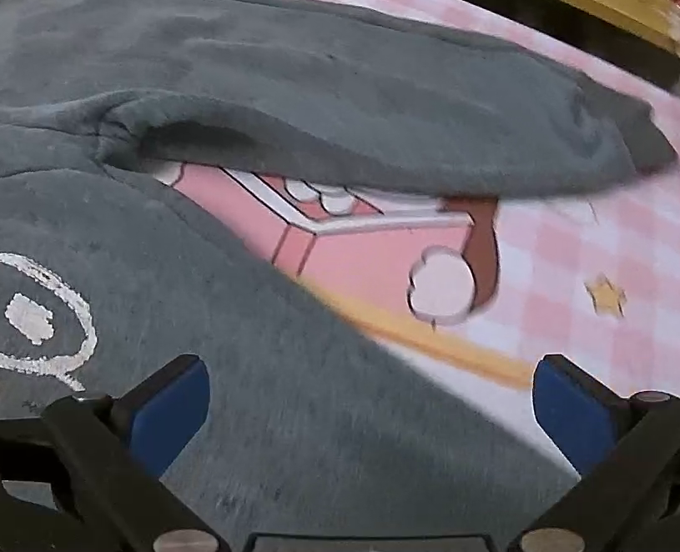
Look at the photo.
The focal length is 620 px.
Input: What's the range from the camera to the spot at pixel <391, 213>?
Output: ~13.0 in
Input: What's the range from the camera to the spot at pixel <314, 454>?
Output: ~9.1 in
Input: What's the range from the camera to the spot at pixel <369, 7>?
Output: ~17.9 in
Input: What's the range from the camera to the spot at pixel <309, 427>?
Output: ~9.3 in
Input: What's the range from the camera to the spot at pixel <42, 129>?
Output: ~10.9 in
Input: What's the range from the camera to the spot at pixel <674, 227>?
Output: ~14.6 in
